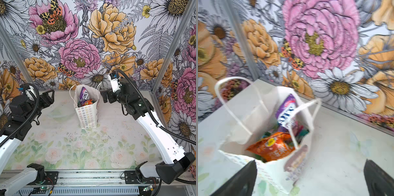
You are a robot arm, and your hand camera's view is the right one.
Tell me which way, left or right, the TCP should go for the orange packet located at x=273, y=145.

left

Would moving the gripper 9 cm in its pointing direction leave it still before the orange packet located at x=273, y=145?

yes

